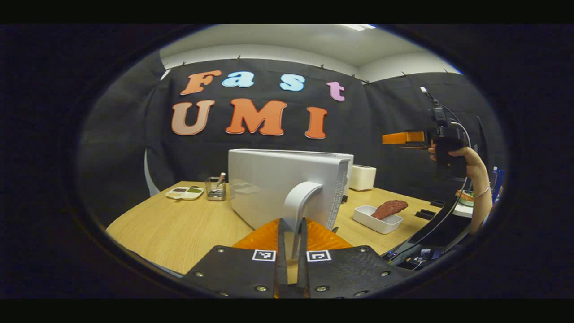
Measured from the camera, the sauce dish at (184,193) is 52.4 cm away.
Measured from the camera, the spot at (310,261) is 6.2 cm away.
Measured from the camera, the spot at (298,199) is 13.2 cm away.
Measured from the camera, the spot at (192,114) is 75.4 cm away.
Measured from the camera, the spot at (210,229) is 31.4 cm away.
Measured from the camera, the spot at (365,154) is 114.1 cm away.
